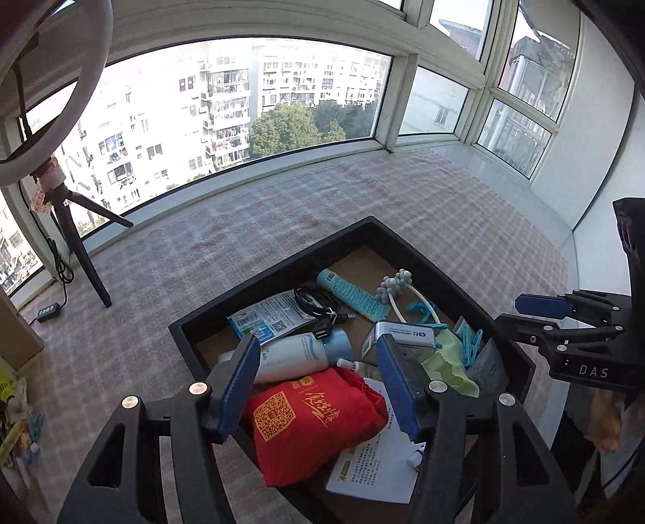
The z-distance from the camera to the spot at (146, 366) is 0.228 meters.
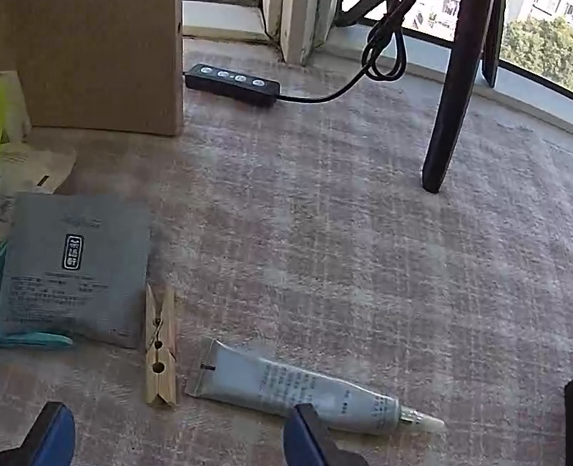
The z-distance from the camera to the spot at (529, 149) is 0.334 meters.
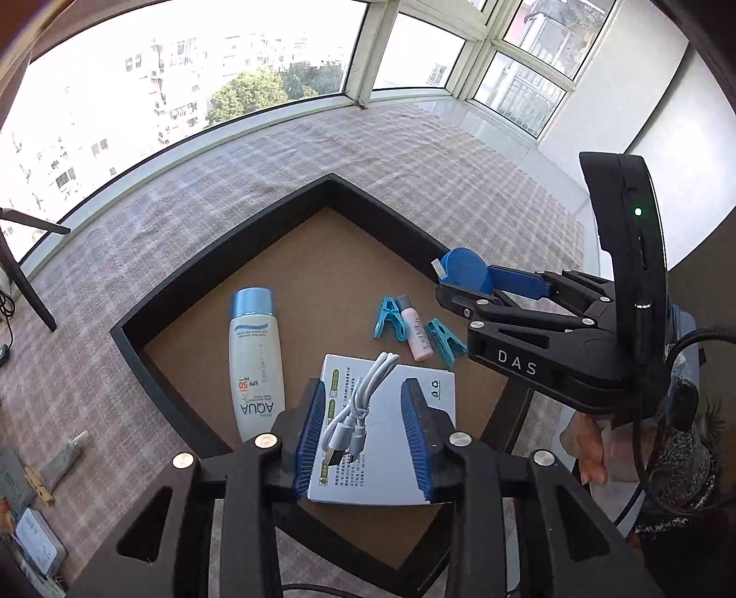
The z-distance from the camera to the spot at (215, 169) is 0.363 meters.
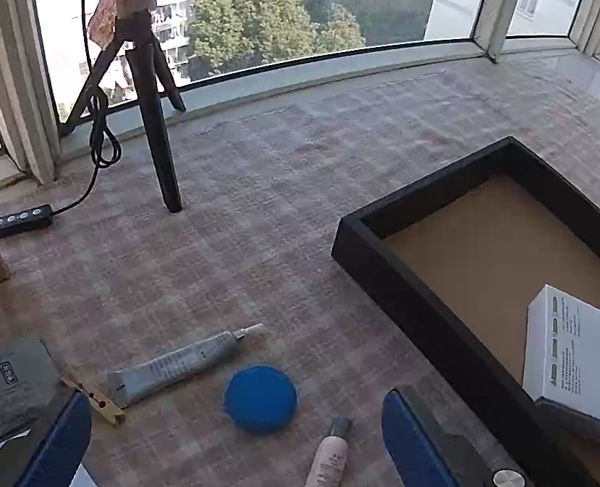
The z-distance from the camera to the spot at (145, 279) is 0.353 meters.
